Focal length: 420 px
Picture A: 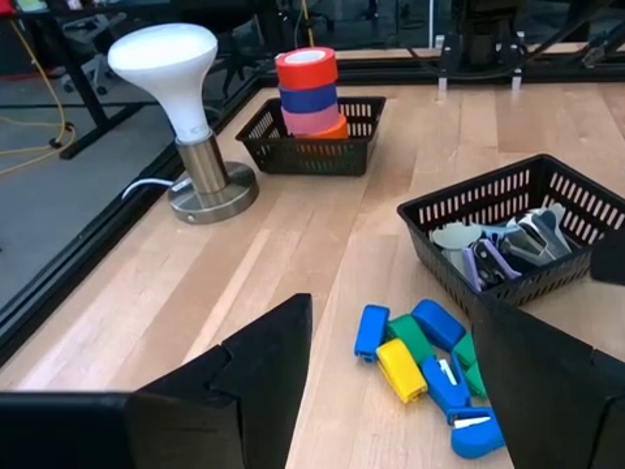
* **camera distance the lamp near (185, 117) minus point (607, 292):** 5 inches.
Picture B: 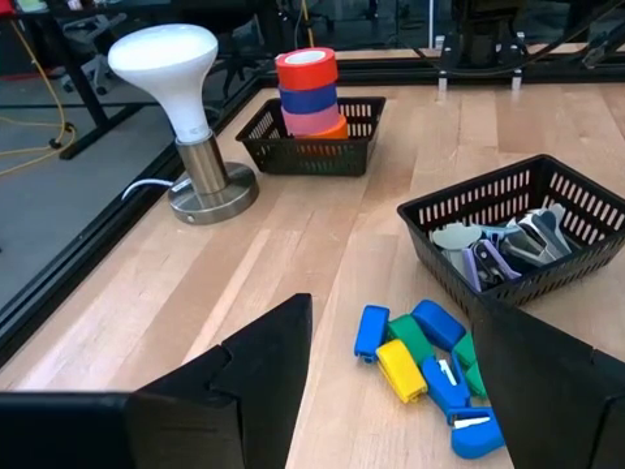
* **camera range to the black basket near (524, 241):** 12 inches.
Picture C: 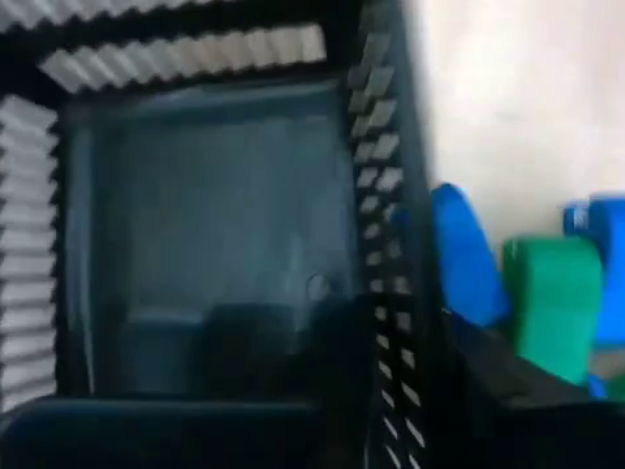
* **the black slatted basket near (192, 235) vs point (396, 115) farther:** The black slatted basket near (192, 235).
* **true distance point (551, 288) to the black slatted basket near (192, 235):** 4 inches.
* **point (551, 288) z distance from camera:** 4 inches.
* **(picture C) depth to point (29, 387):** 5 inches.
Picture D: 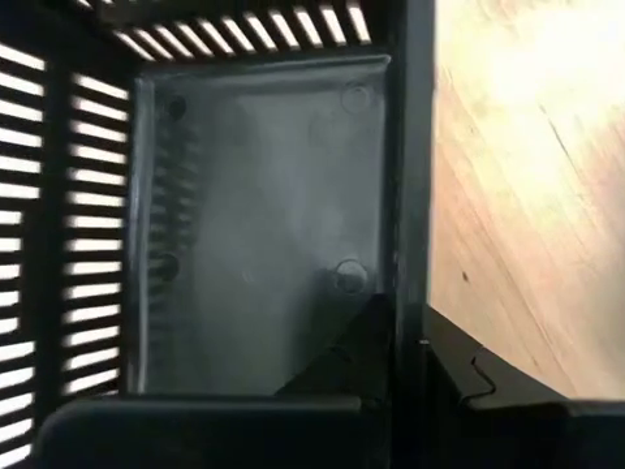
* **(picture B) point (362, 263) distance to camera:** 15 inches.
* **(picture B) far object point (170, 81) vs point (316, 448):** Point (170, 81).
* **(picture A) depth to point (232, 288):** 15 inches.
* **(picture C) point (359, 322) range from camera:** 3 inches.
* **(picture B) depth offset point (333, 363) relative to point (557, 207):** -2 inches.
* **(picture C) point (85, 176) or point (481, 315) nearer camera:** Point (481, 315).
